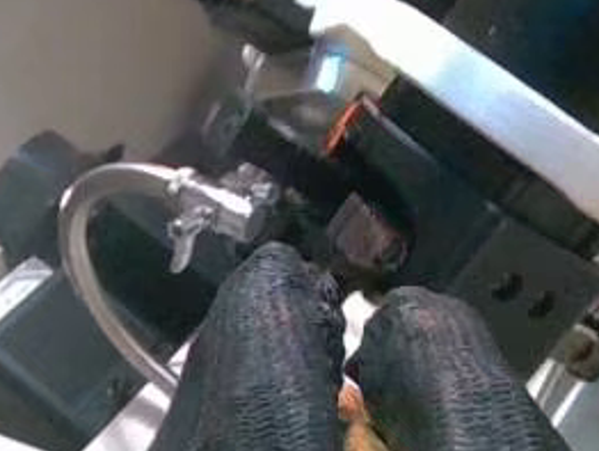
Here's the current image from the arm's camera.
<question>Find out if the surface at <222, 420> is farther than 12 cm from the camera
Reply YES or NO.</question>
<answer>NO</answer>
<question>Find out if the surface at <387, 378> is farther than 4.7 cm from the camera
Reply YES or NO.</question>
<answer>YES</answer>
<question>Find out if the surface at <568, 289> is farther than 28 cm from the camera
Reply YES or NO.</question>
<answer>NO</answer>
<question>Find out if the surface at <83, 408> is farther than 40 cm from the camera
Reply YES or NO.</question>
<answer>YES</answer>
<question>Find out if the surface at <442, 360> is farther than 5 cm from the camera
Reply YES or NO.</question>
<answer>YES</answer>
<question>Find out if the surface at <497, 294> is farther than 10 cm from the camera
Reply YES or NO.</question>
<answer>YES</answer>
